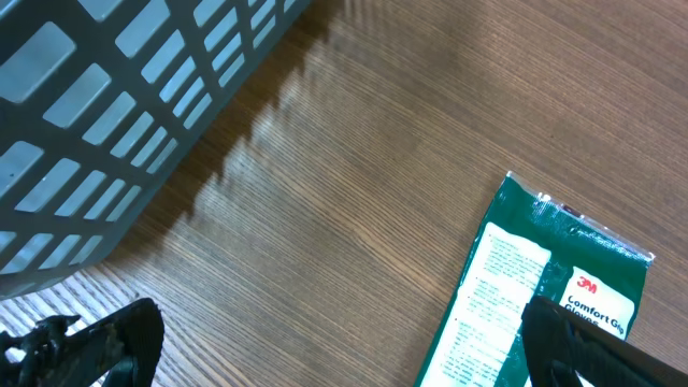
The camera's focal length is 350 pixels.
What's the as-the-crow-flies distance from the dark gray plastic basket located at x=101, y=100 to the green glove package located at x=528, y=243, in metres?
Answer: 0.285 m.
